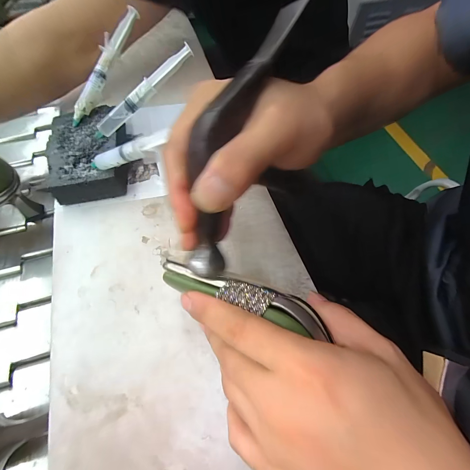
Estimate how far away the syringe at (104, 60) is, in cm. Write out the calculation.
Edge pixels: (132, 6), (73, 125)
Physical size ≈ 16.5 cm
Size in the image = sqrt((132 - 73)^2 + (125 - 6)^2) = 133 px
Focal length ≈ 250 px
Distance from the camera = focal length * physical size / size in the image = 250 * 16.5 / 133 = 31.0 cm
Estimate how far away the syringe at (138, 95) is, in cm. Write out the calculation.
Edge pixels: (97, 136), (190, 47)
Physical size ≈ 14.5 cm
Size in the image = sqrt((190 - 97)^2 + (136 - 47)^2) = 129 px
Distance from the camera = focal length * physical size / size in the image = 250 * 14.5 / 129 = 28.1 cm
